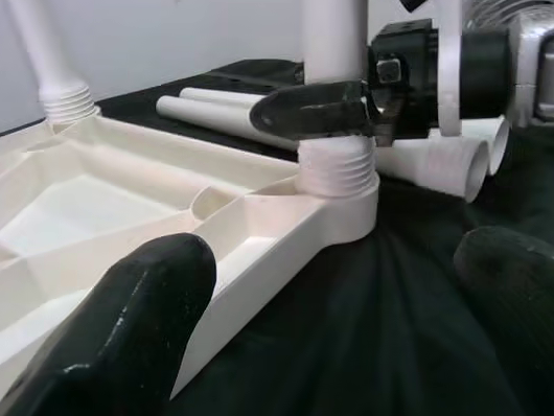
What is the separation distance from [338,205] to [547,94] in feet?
0.42

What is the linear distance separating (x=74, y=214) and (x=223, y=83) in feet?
1.11

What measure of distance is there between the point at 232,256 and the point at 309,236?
5.1cm

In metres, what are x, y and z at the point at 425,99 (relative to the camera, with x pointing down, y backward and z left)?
(-0.058, -0.223, -0.080)

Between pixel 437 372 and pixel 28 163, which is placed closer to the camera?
pixel 437 372

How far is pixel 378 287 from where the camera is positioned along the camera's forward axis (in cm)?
25.3

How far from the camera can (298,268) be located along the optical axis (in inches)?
10.46

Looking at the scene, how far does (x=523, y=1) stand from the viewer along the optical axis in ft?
1.48

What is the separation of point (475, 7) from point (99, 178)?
0.46 metres

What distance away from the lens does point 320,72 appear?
0.24m

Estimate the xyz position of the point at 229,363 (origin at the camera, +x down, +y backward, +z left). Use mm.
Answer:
(81, -221, 25)

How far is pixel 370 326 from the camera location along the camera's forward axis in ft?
0.75

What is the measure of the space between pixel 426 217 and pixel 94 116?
351 mm

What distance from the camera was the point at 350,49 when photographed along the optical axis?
0.760 ft

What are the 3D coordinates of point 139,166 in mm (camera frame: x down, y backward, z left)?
(-37, -389, 123)

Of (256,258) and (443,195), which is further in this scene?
(443,195)

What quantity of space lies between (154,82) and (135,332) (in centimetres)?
60.3

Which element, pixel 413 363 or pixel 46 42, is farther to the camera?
pixel 46 42

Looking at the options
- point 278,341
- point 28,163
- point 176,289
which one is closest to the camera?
point 176,289

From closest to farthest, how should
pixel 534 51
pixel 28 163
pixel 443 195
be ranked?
pixel 534 51 → pixel 443 195 → pixel 28 163

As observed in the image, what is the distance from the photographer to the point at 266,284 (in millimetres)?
241

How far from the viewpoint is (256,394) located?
0.20 meters

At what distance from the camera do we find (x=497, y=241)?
84mm
